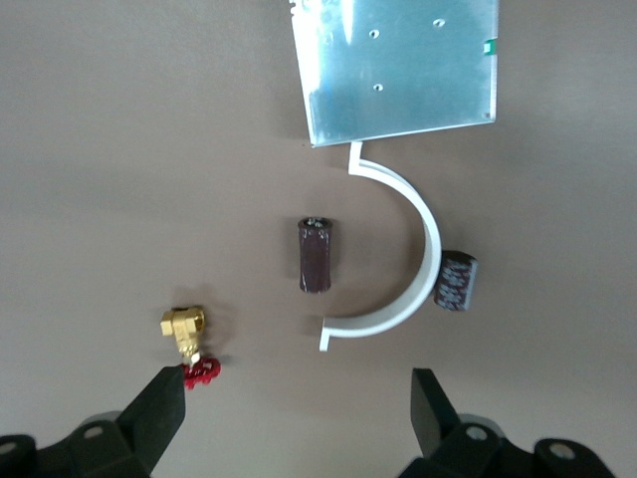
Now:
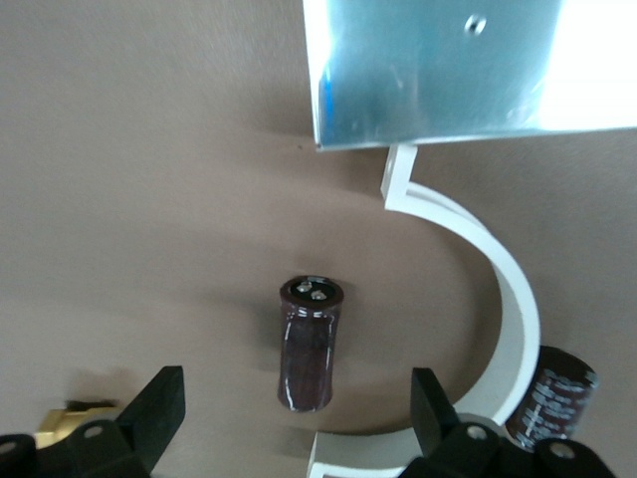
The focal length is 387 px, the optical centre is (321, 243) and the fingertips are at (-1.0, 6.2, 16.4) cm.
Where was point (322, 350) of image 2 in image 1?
[323, 254]
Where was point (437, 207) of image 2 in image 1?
[378, 172]
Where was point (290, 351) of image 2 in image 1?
[305, 256]
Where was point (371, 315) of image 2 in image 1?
[350, 238]
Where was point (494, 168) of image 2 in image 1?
[408, 149]
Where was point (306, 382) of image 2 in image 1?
[315, 275]
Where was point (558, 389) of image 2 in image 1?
[454, 269]
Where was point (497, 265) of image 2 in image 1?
[414, 204]
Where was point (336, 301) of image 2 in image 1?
[329, 226]
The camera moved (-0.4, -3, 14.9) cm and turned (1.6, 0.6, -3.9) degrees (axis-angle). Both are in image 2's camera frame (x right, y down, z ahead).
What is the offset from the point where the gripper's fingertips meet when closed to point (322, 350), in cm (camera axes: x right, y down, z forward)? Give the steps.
Match in image 1: (323, 254)
Lens distortion: small
Without the rotation = (323, 254) rotated by (-1.6, -0.6, 3.9) degrees = (318, 265)
Disparity in y = 265 - 350 = -85 px
Pixels from centre = 265 - 243 = 22 px
Depth = (focal length * move down - pixels from centre * move ahead) / disparity = (387 * (-3) - 22 * 14.9) / (-85) = (-1161 - 327.8) / (-85) = -1488.8 / (-85) = 17.5 cm
Right of the camera = (x - centre x) * depth / focal length = (322 - 321) * 17.5 / 387 = 0.0 cm
Down from the camera = (y - centre y) * depth / focal length = (350 - 243) * 17.5 / 387 = 4.8 cm
Offset = (right, down, depth) - fingertips = (0.0, 4.8, 17.5) - (-1.0, 6.2, 16.4) = (1.0, -1.4, 1.1) cm
Would the fingertips close on that exact spot? maybe
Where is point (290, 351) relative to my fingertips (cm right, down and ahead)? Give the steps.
Match in image 1: (305, 256)
Lens distortion: small
Without the rotation = (305, 256) rotated by (-1.6, -0.6, 3.9) degrees = (300, 266)
Disparity in y = 266 - 351 = -85 px
Pixels from centre = 266 - 243 = 23 px
Depth = (focal length * move down - pixels from centre * move ahead) / disparity = (387 * (-3) - 23 * 14.9) / (-85) = (-1161 - 342.7) / (-85) = -1503.7 / (-85) = 17.7 cm
Right of the camera = (x - centre x) * depth / focal length = (290 - 321) * 17.7 / 387 = -1.4 cm
Down from the camera = (y - centre y) * depth / focal length = (351 - 243) * 17.7 / 387 = 4.9 cm
Offset = (right, down, depth) - fingertips = (-1.4, 4.9, 17.7) - (-1.0, 6.2, 16.4) = (-0.4, -1.3, 1.3) cm
Would the fingertips close on that exact spot? maybe
